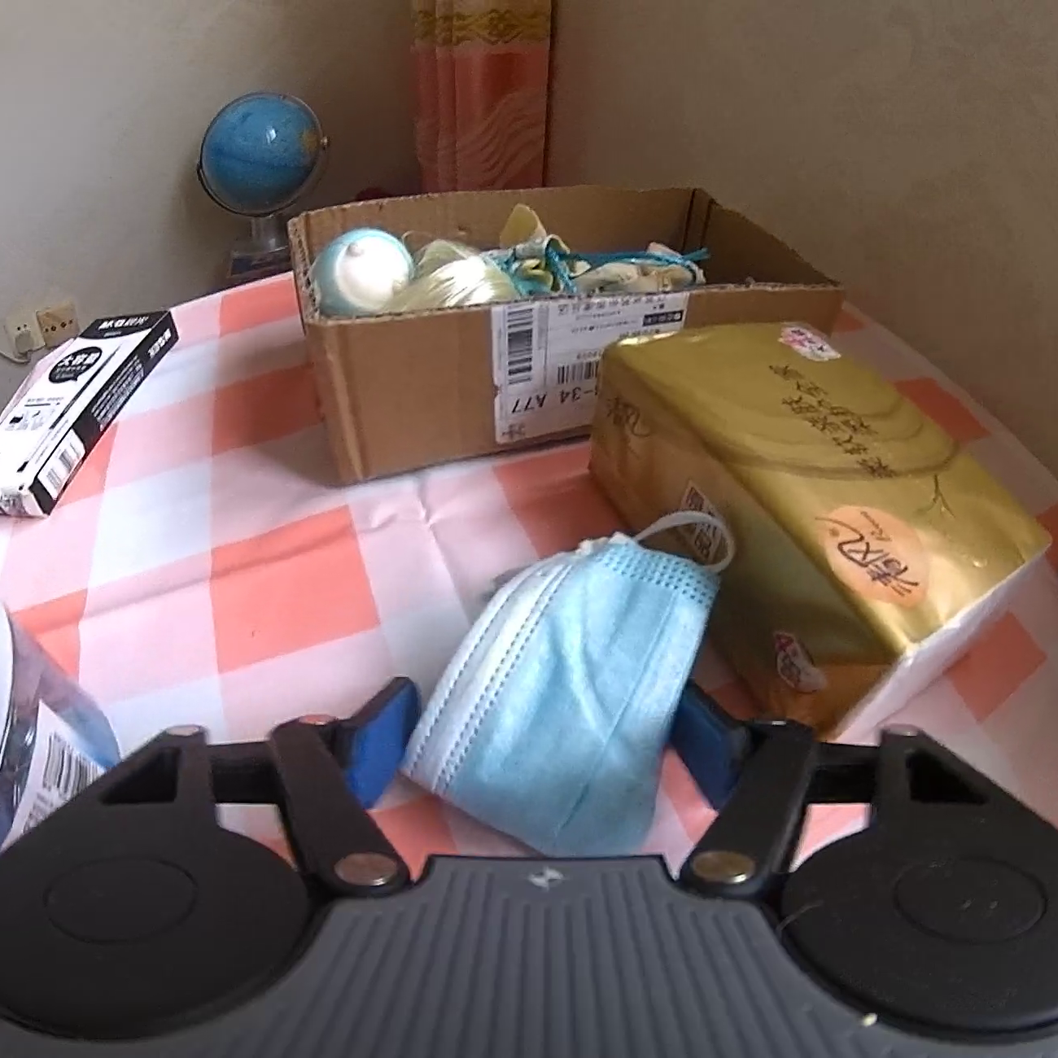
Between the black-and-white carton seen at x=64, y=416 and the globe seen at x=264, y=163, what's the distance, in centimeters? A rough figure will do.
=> 74
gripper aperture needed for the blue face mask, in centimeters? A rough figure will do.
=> 5
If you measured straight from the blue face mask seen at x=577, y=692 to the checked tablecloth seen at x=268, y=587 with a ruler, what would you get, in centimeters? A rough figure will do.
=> 12
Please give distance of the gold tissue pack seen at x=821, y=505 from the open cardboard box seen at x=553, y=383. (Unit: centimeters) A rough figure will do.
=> 11
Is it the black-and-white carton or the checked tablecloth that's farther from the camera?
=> black-and-white carton
